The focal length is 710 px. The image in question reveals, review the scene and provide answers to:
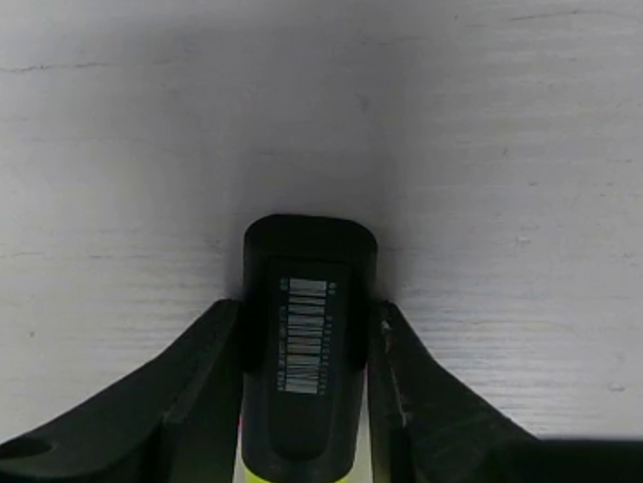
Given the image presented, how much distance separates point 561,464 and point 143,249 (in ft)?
0.389

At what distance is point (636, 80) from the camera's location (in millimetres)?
106

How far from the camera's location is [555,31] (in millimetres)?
102

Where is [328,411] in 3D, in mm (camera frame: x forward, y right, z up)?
(146, 2, -35)

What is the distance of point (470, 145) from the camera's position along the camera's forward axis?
0.384ft

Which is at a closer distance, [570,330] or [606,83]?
[606,83]

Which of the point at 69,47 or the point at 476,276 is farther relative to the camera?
the point at 476,276

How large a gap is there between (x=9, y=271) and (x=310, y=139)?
7.5 centimetres

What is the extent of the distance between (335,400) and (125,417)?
0.216 feet

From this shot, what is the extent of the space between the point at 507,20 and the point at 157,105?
0.187ft

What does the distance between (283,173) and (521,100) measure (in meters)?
0.042

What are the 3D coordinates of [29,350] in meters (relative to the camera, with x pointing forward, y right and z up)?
(0.170, -0.070, -0.026)

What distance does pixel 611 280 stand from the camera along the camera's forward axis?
0.445 feet

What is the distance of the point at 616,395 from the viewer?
161 millimetres

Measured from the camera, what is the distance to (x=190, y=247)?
0.140 meters

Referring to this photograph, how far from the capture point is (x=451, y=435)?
0.079 metres

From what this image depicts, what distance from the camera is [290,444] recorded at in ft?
0.495

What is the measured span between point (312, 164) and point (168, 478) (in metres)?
0.063

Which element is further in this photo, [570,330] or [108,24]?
[570,330]

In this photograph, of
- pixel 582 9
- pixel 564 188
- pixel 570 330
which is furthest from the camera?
pixel 570 330

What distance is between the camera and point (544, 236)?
12.9 cm

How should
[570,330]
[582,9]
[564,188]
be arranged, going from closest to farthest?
[582,9] < [564,188] < [570,330]

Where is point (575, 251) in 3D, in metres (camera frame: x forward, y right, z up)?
(0.131, 0.048, -0.002)
